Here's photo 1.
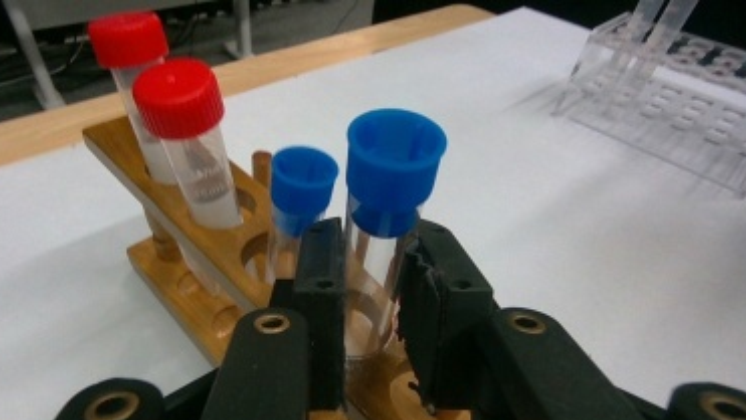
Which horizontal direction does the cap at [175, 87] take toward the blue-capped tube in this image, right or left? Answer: Right.
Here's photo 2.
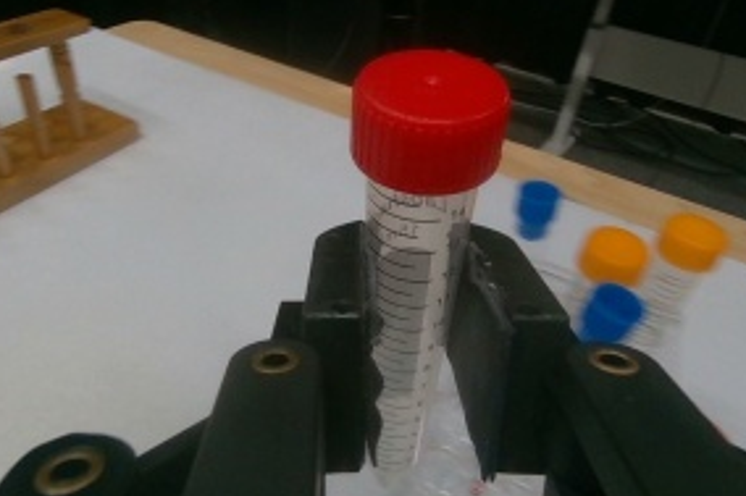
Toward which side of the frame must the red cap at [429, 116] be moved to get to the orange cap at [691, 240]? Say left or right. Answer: Right.
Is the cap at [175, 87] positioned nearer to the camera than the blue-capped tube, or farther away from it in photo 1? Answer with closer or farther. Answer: Farther.
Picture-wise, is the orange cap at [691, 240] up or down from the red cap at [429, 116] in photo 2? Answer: Down.
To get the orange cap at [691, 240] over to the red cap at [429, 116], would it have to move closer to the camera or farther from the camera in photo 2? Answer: Closer.
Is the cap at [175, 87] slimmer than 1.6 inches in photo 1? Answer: Yes.
